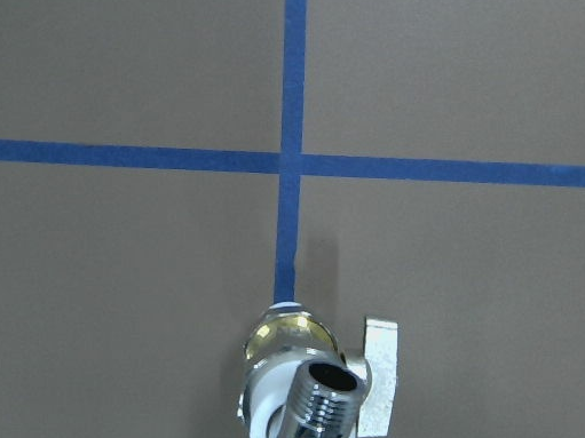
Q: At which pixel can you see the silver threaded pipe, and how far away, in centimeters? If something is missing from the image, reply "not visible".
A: (322, 399), 15.1 cm
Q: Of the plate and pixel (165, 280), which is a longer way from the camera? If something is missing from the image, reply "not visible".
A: not visible
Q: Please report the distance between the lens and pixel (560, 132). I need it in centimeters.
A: roughly 25.3 cm
